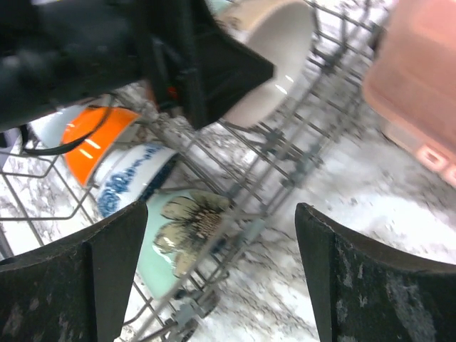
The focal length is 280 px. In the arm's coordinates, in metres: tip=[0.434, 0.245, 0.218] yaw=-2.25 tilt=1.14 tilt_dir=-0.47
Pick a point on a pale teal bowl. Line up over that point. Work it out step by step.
Pale teal bowl: at (184, 220)
Spot straight below the gripper: (296, 224)
Offset right in the image ≈ -0.071 m
Offset up in the image ≈ 0.000 m
Image right, in the arm's axes = (cos(yaw), sin(yaw)) = (cos(-2.25), sin(-2.25)) = (-0.628, -0.778)
Image up, in the arm's axes = (-sin(yaw), cos(yaw)) = (0.778, -0.628)
Move = offset right × image right + offset up × image up = -0.071 × (-0.628, -0.778) + 0.000 × (0.778, -0.628) = (0.045, 0.055) m
New position = tip + move = (0.434, 0.245) + (0.045, 0.055) = (0.479, 0.300) m
Distance to move = √(0.045² + 0.055²) = 0.071 m
Lined up before the move (within 0.02 m)? 0.071 ≥ 0.02, so no
